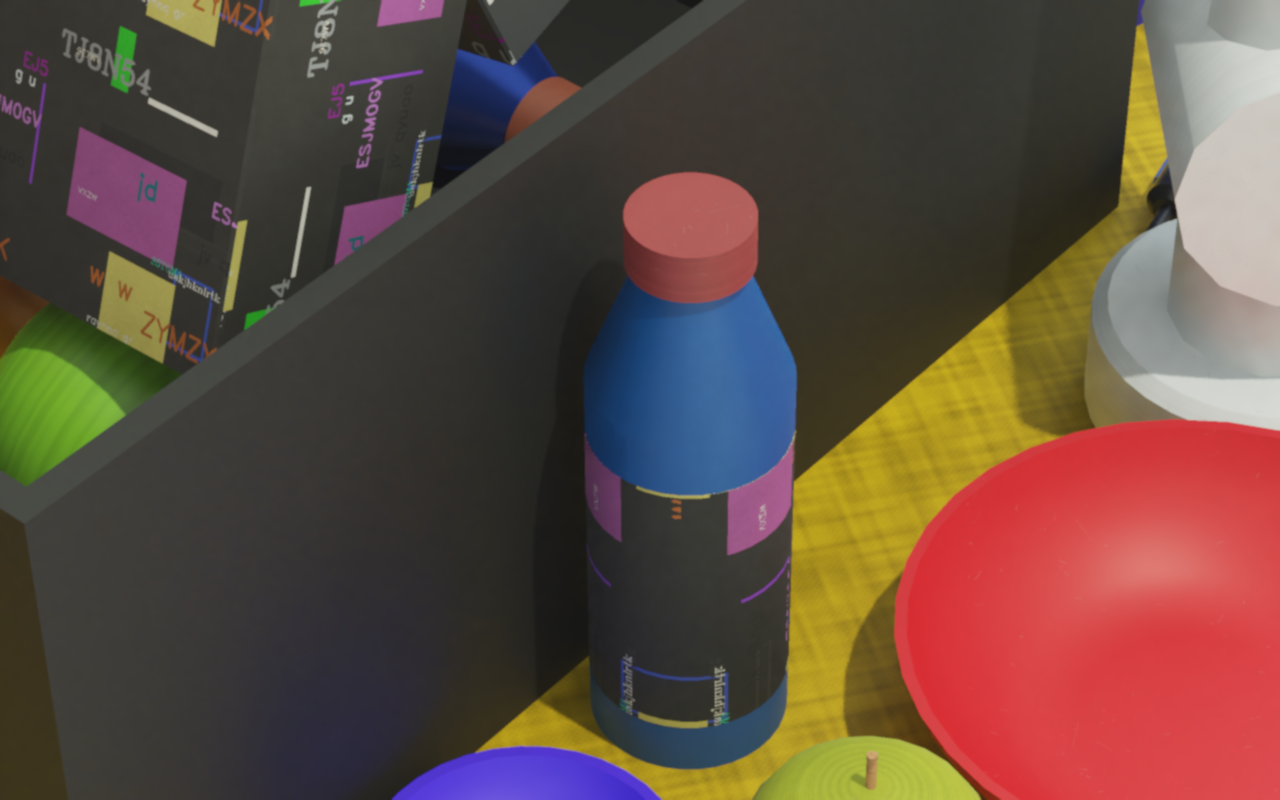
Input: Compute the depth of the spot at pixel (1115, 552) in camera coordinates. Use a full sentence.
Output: In this image, the depth of the spot at pixel (1115, 552) is roughly 964 mm.
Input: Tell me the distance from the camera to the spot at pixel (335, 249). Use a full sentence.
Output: From where the picture was taken, the spot at pixel (335, 249) is about 852 mm away.
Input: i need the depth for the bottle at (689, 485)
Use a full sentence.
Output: From where the picture was taken, the bottle at (689, 485) is about 862 mm away.
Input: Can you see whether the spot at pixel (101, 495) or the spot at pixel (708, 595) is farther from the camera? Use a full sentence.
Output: Comparing the spot at pixel (101, 495) with the spot at pixel (708, 595), the object at greater depth is the spot at pixel (708, 595).
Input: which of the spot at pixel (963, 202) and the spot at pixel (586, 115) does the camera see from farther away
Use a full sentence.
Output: In terms of distance to the camera, between the spot at pixel (963, 202) and the spot at pixel (586, 115) the larger belongs to the spot at pixel (963, 202).
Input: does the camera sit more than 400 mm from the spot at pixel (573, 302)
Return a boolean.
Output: True
